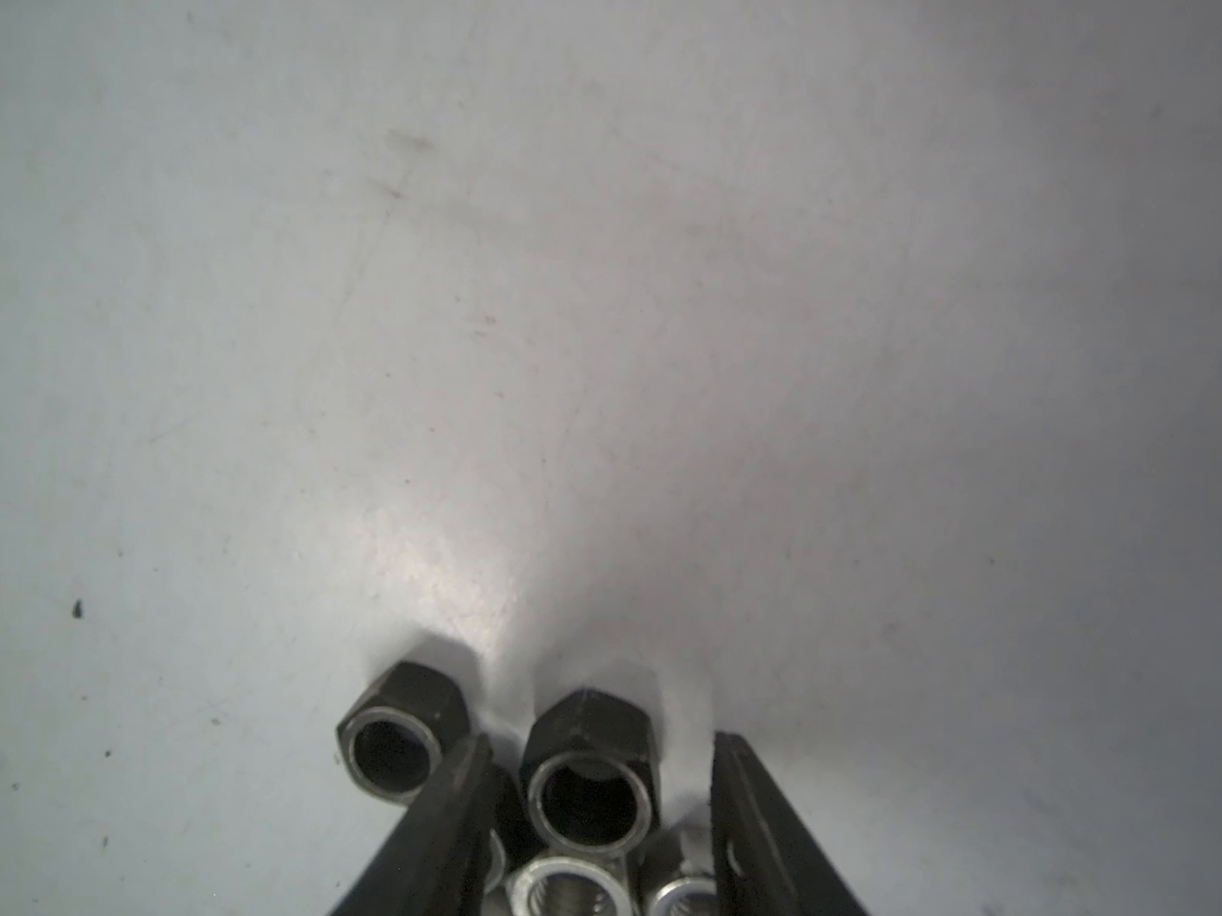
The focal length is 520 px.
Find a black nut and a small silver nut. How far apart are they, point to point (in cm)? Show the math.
Black nut: at (404, 721), depth ~ 9.2 cm
Small silver nut: at (570, 896), depth ~ 10.3 cm
Difference across the image ~ 4.7 cm
Depth difference = 10.3 - 9.2 = 1.1 cm
Total distance = sqrt(difference across the image**2 + depth difference**2) = sqrt(4.7**2 + 1.1**2) = 4.8 cm
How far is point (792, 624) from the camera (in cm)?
9.3
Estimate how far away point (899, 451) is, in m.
0.08
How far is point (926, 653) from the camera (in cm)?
9.2
